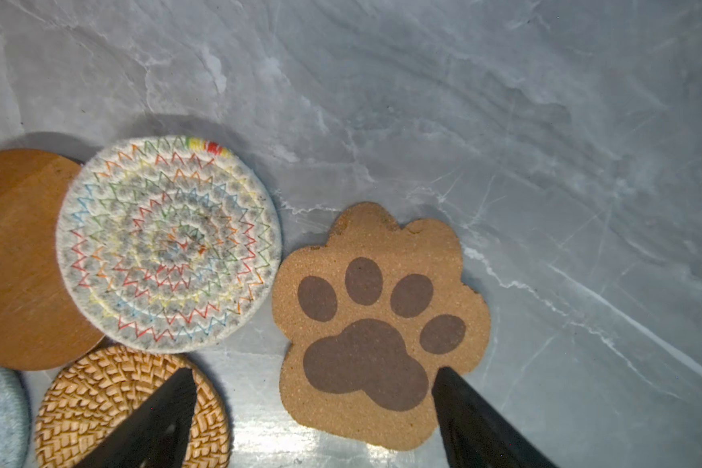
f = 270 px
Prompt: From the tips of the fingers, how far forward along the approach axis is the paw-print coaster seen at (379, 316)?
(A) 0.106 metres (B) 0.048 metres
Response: (B) 0.048 metres

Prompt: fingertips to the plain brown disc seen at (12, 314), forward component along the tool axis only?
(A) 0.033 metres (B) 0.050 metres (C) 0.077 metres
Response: (B) 0.050 metres

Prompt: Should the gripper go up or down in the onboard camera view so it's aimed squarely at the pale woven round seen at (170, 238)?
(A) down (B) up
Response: (B) up

